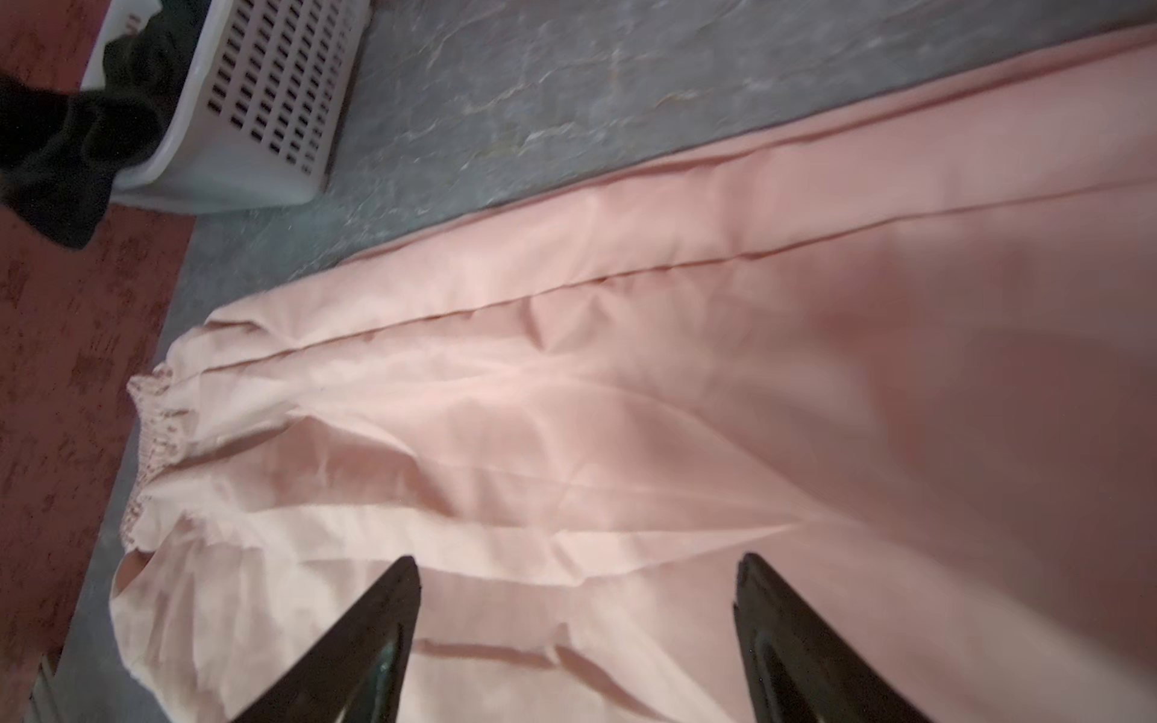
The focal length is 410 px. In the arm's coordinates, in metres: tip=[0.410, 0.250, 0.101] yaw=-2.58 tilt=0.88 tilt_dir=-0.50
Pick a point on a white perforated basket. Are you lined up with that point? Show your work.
White perforated basket: pixel (243, 154)
Going straight down, the gripper lands at: (663, 538)
Offset right in the picture: about -0.268 m
Offset up in the picture: about 0.224 m
Picture right, in the arm's axes = (cos(yaw), sin(yaw)) = (cos(-2.58), sin(-2.58)) = (-0.846, -0.533)
Picture up, in the arm's axes = (-sin(yaw), cos(yaw)) = (0.533, -0.846)
Move = offset right * picture right + offset up * picture up = -0.268 * (-0.846, -0.533) + 0.224 * (0.533, -0.846) = (0.346, -0.047) m
Target = tip + move = (0.410, 0.250) + (0.346, -0.047) = (0.756, 0.203) m
Length of the move = sqrt(0.346^2 + (-0.047)^2) = 0.349 m
Lined up (within 0.02 m)? 0.349 >= 0.02, so no
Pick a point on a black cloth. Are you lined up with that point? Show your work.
Black cloth: pixel (98, 124)
Going straight down, the gripper lands at: (663, 538)
Offset right in the picture: about -0.307 m
Offset up in the picture: about 0.218 m
Picture right, in the arm's axes = (cos(yaw), sin(yaw)) = (cos(-2.58), sin(-2.58)) = (-0.846, -0.533)
Picture up, in the arm's axes = (-sin(yaw), cos(yaw)) = (0.533, -0.846)
Move = offset right * picture right + offset up * picture up = -0.307 * (-0.846, -0.533) + 0.218 * (0.533, -0.846) = (0.376, -0.021) m
Target = tip + move = (0.410, 0.250) + (0.376, -0.021) = (0.786, 0.229) m
Length of the move = sqrt(0.376^2 + (-0.021)^2) = 0.377 m
Lined up (within 0.02 m)? 0.377 >= 0.02, so no
